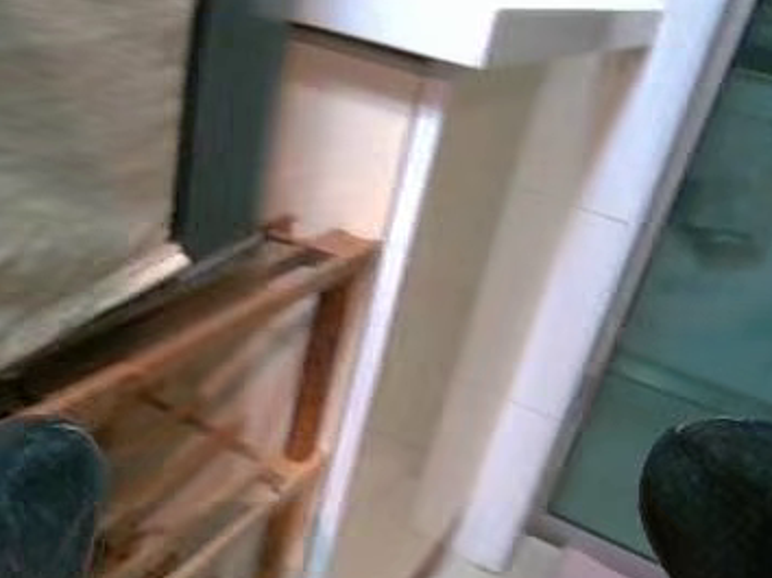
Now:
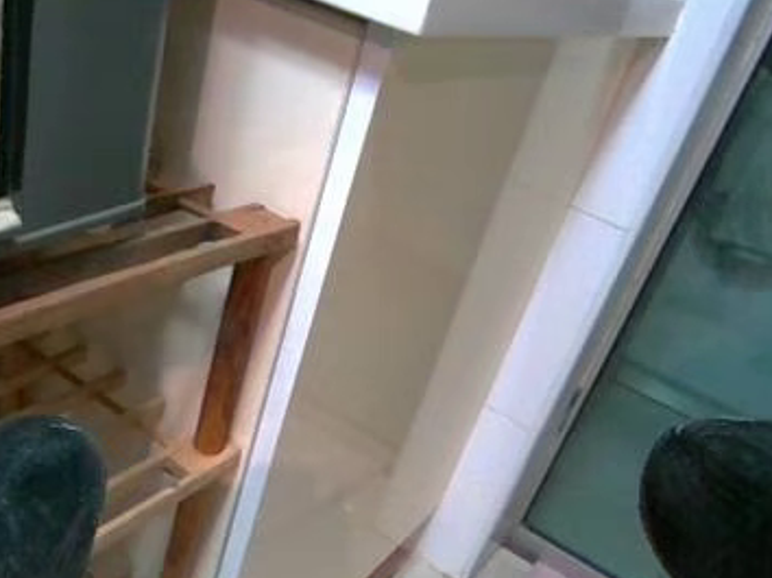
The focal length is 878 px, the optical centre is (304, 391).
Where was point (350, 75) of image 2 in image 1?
[412, 108]
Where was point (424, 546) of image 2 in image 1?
[458, 540]
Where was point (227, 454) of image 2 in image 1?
[316, 461]
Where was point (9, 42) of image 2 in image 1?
[191, 111]
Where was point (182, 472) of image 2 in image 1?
[281, 480]
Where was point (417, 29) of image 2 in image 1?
[478, 63]
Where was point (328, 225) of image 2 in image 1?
[398, 243]
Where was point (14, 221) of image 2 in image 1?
[183, 261]
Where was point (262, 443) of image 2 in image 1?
[344, 448]
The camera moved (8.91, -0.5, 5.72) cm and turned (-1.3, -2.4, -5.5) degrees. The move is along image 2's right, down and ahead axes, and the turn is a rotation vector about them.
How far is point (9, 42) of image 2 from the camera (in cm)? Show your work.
Match in image 1: (191, 111)
Lens distortion: small
Corrected for the turn = (191, 111) rotated by (1.3, 2.4, 5.5) degrees = (256, 82)
Parallax in x = 256 - 9 = 247 px
Pixels from centre = 256 - 304 = -48 px
Depth = (focal length · move right - pixels from centre · move ahead) / parallax = (878 · 8.91 - (-48) · 5.72) / 247 = (7822.98 - (-274.56)) / 247 = 8097.54 / 247 = 32.8 cm
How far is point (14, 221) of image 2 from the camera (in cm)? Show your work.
Match in image 1: (183, 261)
Lens distortion: small
Corrected for the turn = (183, 261) rotated by (1.3, 2.4, 5.5) degrees = (234, 232)
Parallax in x = 234 - 14 = 220 px
Pixels from centre = 234 - 304 = -70 px
Depth = (focal length · move right - pixels from centre · move ahead) / parallax = (878 · 8.91 - (-70) · 5.72) / 220 = (7822.98 - (-400.4)) / 220 = 8223.38 / 220 = 37.4 cm
